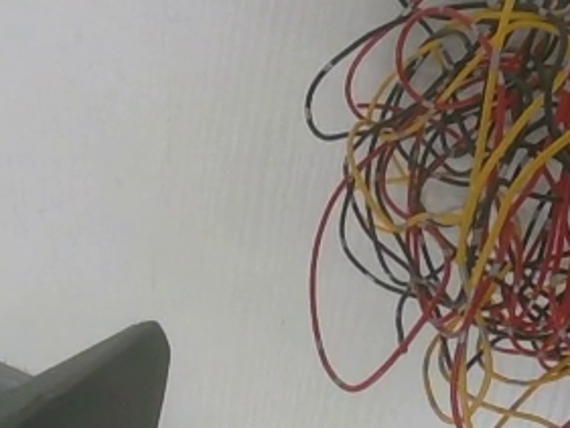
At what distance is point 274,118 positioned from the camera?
261 mm

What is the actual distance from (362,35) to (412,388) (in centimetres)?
11.9

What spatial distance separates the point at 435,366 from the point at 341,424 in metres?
0.05

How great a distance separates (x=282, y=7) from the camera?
24.8cm

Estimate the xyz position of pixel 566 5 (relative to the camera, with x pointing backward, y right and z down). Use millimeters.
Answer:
(-205, 75, -55)

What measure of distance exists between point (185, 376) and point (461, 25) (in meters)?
0.18

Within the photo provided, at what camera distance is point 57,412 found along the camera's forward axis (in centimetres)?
10.9

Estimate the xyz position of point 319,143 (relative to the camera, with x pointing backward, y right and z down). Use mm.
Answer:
(-256, 12, -22)

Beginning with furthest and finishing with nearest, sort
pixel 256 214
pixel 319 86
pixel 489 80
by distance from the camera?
pixel 256 214 > pixel 319 86 > pixel 489 80

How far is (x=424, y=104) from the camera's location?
0.700 feet

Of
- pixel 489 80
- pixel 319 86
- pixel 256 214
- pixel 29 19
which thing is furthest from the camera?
pixel 29 19

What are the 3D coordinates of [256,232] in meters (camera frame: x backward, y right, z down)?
(-0.279, -0.009, 0.007)

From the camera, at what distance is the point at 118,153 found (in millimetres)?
297

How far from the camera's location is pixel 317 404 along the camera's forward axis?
0.953ft

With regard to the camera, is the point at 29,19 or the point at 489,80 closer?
the point at 489,80

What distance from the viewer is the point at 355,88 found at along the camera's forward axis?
244 mm

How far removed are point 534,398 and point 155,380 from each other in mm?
147

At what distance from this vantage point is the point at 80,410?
0.12 metres

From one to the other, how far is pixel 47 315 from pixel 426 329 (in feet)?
0.55

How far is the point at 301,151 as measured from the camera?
10.26 inches

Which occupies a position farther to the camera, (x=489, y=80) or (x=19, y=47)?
(x=19, y=47)

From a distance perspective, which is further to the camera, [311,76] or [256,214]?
[256,214]

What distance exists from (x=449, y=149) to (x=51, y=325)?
0.659 feet
